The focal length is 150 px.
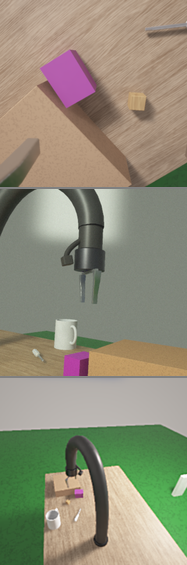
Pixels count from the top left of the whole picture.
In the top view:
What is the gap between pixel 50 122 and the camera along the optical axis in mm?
217

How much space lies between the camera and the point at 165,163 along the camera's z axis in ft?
0.991

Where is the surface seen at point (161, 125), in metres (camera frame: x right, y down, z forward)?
(0.127, 0.061, 0.283)

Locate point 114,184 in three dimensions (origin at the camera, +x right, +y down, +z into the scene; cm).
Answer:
(3.2, 14.1, 23.8)

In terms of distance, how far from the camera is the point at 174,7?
0.763ft

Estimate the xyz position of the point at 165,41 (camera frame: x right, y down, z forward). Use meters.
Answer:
(0.118, -0.084, 0.246)

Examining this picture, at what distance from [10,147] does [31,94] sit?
3.50 inches

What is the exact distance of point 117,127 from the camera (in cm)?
28.8

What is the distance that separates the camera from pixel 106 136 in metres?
0.291

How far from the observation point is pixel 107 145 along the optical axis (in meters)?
0.262

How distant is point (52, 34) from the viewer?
0.253 metres

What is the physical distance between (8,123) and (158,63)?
0.248m

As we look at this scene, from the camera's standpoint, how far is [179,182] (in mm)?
1373

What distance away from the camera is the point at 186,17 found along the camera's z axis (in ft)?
0.771

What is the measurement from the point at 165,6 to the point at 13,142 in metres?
0.306

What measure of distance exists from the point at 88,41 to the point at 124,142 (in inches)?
7.81

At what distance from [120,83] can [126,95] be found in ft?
0.078

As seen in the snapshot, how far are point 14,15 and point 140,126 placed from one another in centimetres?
28.5
